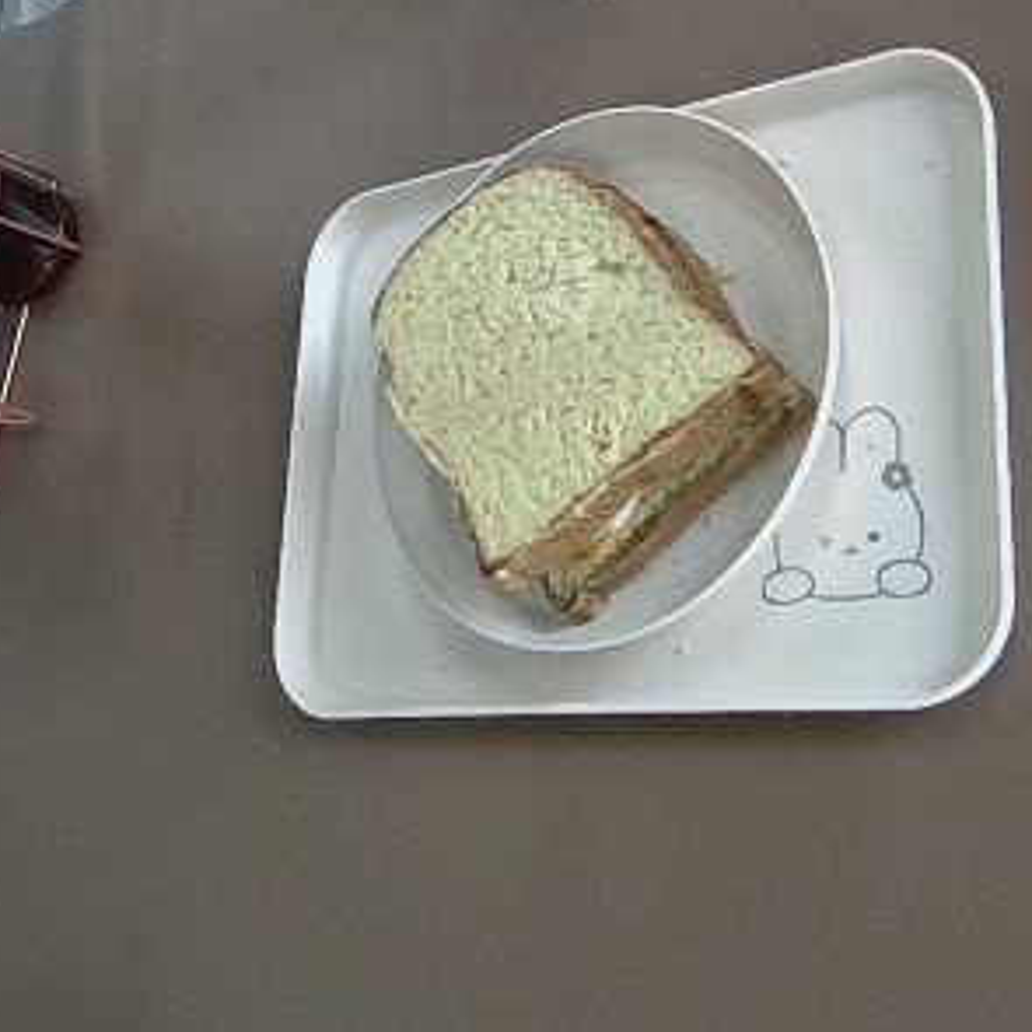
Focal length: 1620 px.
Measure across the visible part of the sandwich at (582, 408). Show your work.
Actual size ~ 14.7 cm
Edge pixels: (421, 238), (691, 523)
Size in pixels = sqrt((691 - 421)**2 + (523 - 238)**2) = 393 px
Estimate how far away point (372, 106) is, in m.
0.720
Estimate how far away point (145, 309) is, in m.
0.781
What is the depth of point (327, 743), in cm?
64.1
